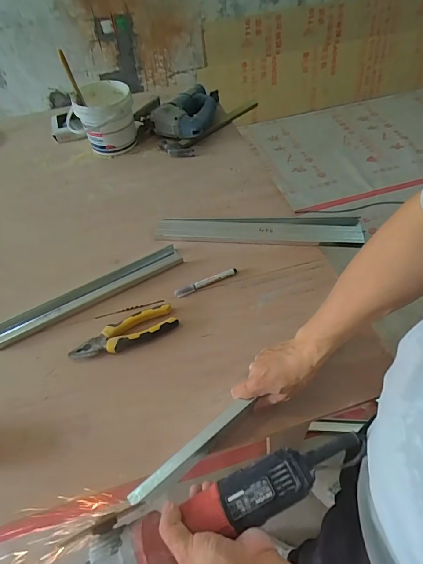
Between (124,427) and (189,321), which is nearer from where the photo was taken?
(124,427)

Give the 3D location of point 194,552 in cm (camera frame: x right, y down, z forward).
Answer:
(-1.7, 26.2, 33.7)

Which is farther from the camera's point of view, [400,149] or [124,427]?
[400,149]

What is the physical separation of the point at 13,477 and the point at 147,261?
0.424 m

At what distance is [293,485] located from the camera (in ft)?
1.225

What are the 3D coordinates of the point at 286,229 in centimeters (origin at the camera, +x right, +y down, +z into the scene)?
(16.1, -11.3, 75.0)

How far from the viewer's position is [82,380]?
596 mm

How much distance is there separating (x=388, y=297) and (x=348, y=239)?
34.0cm

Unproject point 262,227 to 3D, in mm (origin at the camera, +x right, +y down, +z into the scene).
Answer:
(111, -118, 758)

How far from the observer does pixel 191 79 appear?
204.9 cm

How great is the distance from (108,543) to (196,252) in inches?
20.13

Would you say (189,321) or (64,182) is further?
(64,182)

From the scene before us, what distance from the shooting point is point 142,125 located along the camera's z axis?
97.2cm

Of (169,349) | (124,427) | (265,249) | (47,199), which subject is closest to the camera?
(124,427)

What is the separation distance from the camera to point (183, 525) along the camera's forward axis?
0.361 m

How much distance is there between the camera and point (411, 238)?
0.383m

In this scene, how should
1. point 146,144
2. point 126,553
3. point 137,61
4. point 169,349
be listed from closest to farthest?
point 126,553, point 169,349, point 146,144, point 137,61

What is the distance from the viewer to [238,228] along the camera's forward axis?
770 millimetres

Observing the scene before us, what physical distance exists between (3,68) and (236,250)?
1789 mm

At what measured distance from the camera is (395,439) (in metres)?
0.309

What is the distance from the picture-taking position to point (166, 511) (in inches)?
14.61

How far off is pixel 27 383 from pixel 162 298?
0.273 metres

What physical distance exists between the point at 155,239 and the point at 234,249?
0.584ft
